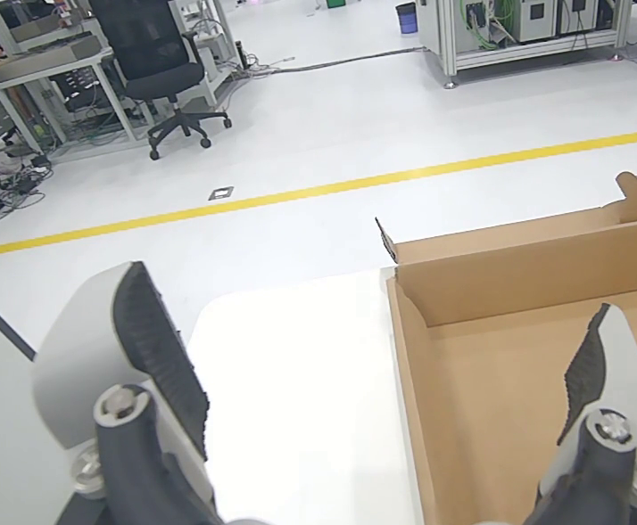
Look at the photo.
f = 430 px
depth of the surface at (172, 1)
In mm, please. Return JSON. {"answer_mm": 3208}
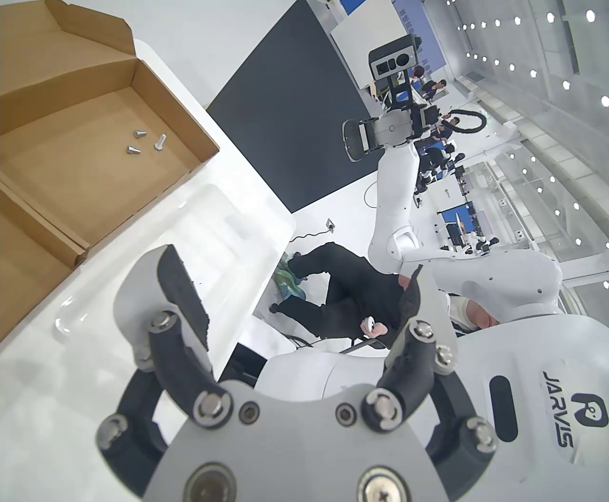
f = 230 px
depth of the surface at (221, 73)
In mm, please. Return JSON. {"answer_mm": 1839}
